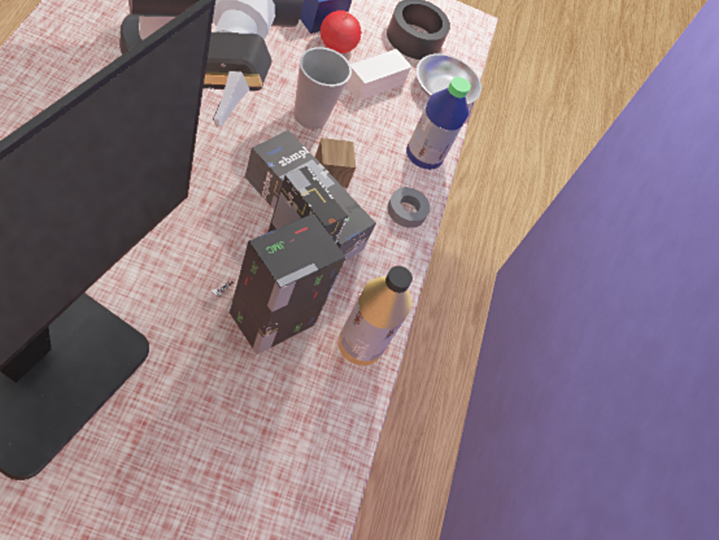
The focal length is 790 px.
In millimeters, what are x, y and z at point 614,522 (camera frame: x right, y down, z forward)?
(328, 325, 1010)

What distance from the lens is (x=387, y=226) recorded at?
1.187 m

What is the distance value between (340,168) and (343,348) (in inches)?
11.04

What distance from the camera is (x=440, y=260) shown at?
213.9 centimetres

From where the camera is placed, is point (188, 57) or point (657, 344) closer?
point (188, 57)

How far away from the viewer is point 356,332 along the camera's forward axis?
3.270 feet

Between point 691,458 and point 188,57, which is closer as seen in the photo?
point 188,57

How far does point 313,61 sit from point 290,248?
1.373ft

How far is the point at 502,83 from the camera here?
2.592 meters

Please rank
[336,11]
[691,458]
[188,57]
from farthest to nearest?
[336,11], [691,458], [188,57]

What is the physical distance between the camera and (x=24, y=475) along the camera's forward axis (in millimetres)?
864

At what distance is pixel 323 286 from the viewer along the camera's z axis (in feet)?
3.146

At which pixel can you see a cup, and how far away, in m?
(314, 94), 1.174 m

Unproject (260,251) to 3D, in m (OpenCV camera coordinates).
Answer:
(-0.112, -0.021, 0.896)

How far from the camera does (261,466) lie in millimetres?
946

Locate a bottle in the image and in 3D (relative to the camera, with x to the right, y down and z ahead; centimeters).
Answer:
(439, 125), at (12.0, -21.8, 118.5)

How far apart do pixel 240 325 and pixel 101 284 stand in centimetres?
18.3

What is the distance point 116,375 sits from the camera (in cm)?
94.8

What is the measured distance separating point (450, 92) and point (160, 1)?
432 millimetres
